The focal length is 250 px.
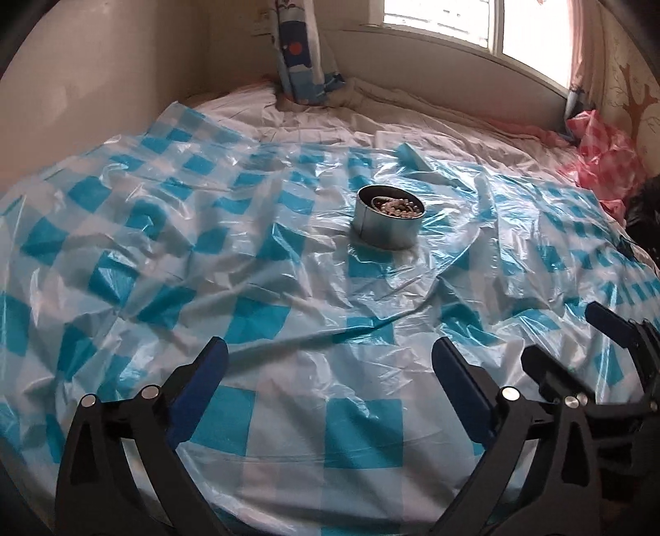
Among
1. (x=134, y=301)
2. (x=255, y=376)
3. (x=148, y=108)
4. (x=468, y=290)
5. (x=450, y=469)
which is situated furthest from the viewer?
(x=148, y=108)

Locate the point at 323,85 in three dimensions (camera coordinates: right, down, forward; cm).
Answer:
(-1.7, -72.1, 81.6)

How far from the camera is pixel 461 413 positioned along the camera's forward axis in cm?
7.7

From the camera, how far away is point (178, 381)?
0.241 feet

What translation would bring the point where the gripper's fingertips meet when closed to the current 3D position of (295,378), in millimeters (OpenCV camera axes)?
(-25, 53, 59)

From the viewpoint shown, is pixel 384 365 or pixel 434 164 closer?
pixel 384 365

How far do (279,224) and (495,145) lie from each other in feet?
2.853

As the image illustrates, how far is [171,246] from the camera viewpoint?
0.945 feet

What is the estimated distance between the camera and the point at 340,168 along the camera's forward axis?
20.45 inches

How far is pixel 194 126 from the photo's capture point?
48.9 cm

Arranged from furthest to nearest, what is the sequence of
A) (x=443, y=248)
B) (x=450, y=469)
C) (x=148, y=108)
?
(x=148, y=108) > (x=443, y=248) > (x=450, y=469)

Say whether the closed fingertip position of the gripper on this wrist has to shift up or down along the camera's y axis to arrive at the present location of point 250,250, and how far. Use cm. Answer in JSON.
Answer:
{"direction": "up", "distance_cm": 5.6}

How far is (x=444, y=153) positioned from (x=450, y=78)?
0.628 m

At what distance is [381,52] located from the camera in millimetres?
797

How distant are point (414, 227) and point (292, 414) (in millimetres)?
264

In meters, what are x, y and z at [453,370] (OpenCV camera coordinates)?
(0.051, 0.041, 0.089)

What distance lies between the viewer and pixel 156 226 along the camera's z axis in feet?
0.919

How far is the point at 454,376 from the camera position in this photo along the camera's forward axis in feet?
0.288

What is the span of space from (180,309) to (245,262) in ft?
0.296

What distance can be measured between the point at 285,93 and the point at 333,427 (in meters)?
1.021

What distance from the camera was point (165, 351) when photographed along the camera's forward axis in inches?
7.91

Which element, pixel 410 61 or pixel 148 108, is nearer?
pixel 148 108

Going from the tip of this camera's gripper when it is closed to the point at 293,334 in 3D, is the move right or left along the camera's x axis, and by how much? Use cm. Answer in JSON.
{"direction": "left", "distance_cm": 3.1}

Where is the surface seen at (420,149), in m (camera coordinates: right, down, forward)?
(0.254, -0.325, 0.609)

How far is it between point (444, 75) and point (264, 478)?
1369 millimetres

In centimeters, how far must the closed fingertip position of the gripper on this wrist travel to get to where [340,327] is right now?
10.6

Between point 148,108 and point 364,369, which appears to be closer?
point 364,369
